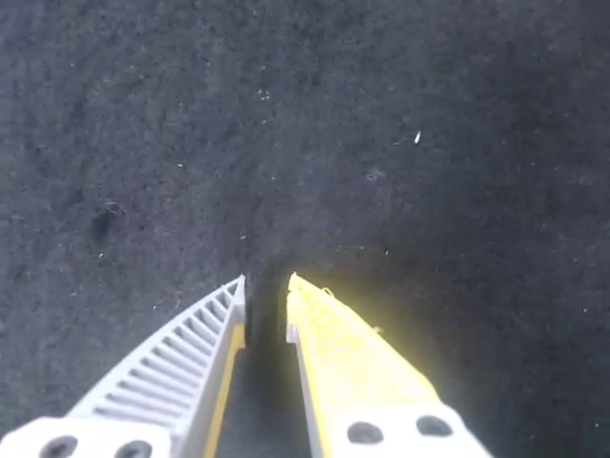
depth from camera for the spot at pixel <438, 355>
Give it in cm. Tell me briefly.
The depth is 13.2 centimeters.

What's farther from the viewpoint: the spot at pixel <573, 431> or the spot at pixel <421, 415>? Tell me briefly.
The spot at pixel <573, 431>.

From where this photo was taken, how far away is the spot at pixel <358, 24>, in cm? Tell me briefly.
Around 13.8 centimeters.

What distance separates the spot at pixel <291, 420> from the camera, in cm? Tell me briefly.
13.0 centimeters or so.

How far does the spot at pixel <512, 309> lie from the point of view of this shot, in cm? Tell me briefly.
I'd say 13.3 centimeters.

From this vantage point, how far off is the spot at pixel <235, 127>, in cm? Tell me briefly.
The spot at pixel <235, 127> sits about 13.6 centimeters away.

